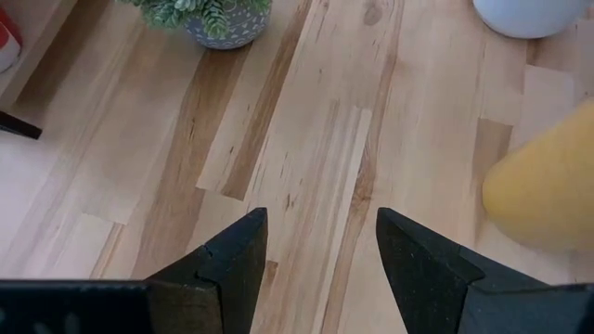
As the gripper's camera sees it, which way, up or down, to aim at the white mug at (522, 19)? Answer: Up, toward the white mug at (522, 19).
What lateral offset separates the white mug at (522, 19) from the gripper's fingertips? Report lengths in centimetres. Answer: Best guess: 19.5 cm right.
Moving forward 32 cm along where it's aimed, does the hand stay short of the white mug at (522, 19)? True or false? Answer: false
